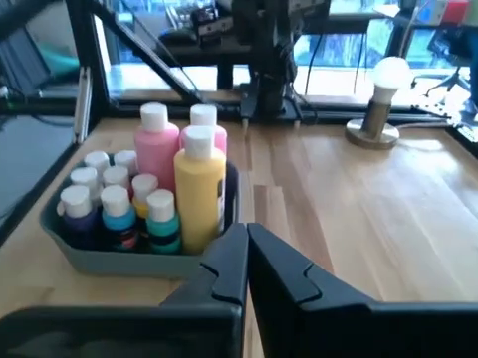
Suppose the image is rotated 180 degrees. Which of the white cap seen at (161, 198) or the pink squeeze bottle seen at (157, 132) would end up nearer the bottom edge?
The pink squeeze bottle.
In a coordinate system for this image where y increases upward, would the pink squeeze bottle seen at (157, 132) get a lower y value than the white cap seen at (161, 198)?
No.
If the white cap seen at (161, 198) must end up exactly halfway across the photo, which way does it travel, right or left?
Right.
